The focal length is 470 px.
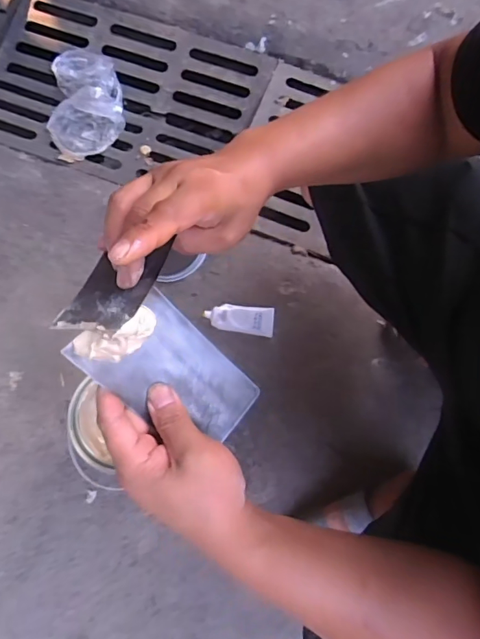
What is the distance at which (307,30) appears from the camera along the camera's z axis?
1.04 metres

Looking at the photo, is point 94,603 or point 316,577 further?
point 94,603

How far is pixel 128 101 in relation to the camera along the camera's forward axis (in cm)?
104.2

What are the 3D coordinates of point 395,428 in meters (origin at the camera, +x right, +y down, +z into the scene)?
(0.277, 0.195, 0.838)

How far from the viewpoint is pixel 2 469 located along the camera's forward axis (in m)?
0.82

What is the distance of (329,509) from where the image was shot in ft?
2.50

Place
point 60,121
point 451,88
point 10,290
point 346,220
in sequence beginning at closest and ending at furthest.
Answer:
point 451,88 → point 346,220 → point 10,290 → point 60,121

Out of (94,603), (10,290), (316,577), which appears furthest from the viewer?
(10,290)

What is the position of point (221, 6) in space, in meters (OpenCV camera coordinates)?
(-0.042, -0.705, 1.059)

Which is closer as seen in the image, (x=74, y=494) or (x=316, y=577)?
(x=316, y=577)

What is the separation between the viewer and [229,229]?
34.4 centimetres

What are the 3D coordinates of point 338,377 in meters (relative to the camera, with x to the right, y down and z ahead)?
(0.180, 0.106, 0.857)

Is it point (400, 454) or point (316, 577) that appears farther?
point (400, 454)

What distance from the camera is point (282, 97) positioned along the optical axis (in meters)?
1.01

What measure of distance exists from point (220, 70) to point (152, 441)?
0.97 metres

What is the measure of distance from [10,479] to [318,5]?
1169 mm

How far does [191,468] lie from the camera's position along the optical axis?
0.30m

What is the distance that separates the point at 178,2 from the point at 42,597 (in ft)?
4.02

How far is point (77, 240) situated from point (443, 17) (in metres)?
0.94

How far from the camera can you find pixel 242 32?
1.05 metres

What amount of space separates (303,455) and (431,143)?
0.59m

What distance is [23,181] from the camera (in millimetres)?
941

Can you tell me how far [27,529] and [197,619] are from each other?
1.064 feet
